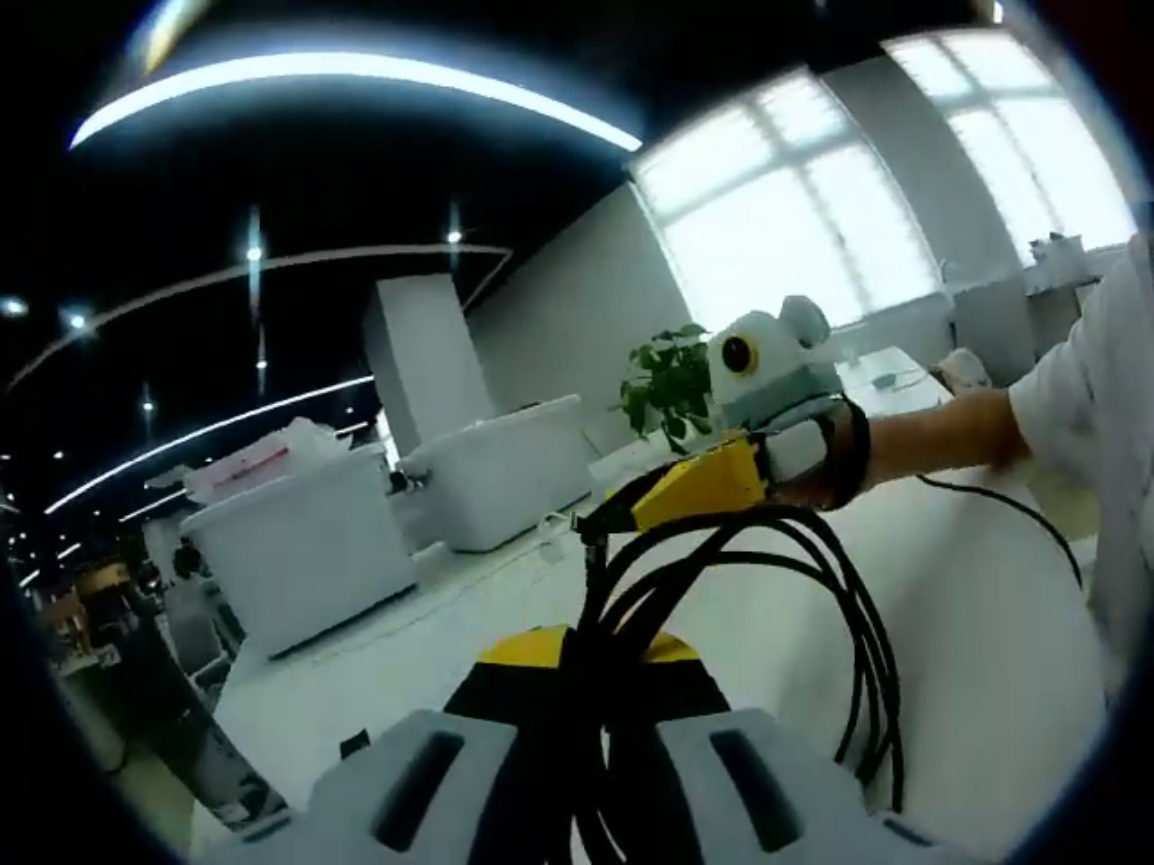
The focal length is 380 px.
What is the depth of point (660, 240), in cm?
251.9
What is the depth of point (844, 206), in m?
1.61
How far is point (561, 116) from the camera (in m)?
1.56
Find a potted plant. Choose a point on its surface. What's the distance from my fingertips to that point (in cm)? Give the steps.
Where the fingertips would meet: pixel (582, 585), depth ~ 12.4 cm
Potted plant: pixel (669, 388), depth ~ 95.7 cm
Forward = object depth - fingertip depth = 95.7 - 12.4 = 83.3 cm
Right of the fingertips ~ 20.9 cm
Down from the fingertips ~ -18.1 cm
Distance = sqrt(forward**2 + right**2 + down**2) = sqrt(83.3**2 + 20.9**2 + (-18.1)**2) = 87.8 cm
